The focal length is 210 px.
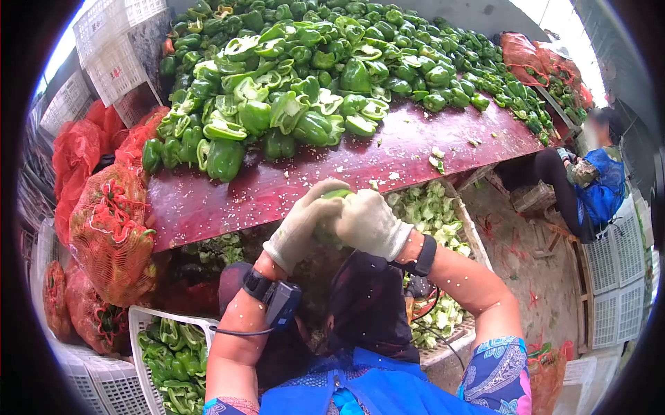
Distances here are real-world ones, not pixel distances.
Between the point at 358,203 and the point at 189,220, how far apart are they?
0.433 m

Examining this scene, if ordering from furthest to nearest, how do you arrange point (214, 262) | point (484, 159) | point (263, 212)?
point (214, 262) → point (484, 159) → point (263, 212)

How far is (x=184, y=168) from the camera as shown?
19.23 inches

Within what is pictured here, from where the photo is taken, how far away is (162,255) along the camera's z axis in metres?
0.520

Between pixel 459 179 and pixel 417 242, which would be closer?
pixel 417 242

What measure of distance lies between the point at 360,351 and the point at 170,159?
678mm

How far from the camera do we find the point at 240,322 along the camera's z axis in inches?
9.74

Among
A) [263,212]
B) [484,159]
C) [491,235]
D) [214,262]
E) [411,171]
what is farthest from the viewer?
[491,235]

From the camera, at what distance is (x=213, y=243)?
749 mm

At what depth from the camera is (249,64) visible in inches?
19.94

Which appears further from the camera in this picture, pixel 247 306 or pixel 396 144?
pixel 396 144

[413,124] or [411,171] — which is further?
[413,124]

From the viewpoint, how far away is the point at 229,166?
1.461 ft

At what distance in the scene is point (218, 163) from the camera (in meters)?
0.425

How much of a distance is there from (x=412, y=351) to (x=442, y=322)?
0.190 metres

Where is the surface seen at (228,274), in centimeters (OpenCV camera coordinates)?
(-20.1, 12.6, 31.9)

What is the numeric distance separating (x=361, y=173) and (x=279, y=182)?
20.6 centimetres

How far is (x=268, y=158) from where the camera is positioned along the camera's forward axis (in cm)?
51.1

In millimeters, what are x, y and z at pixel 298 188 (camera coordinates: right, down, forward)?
(-107, -34, 493)

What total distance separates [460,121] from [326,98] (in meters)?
0.524

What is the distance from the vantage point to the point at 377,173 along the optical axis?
0.534 m

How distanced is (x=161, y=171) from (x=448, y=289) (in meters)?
0.794

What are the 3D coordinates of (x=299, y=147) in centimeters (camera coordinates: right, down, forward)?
(-11.7, -14.8, 54.6)
